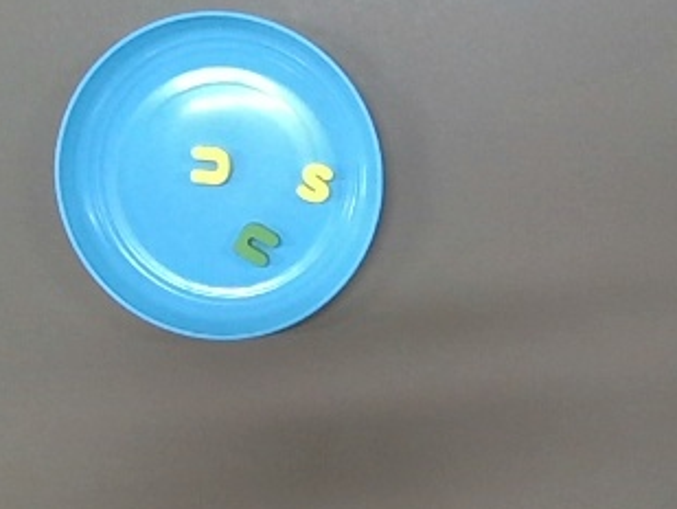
Q1. Give me the width of the blue plate located at [217, 159], please. [centimetres]
A1. To fit around the blue plate located at [217, 159], the fingers should spread 19.7 cm.

Q2. Estimate the camera's range to the blue plate located at [217, 159]. [centimetres]
A2. Looking through the camera, the blue plate located at [217, 159] is about 52.3 cm away.

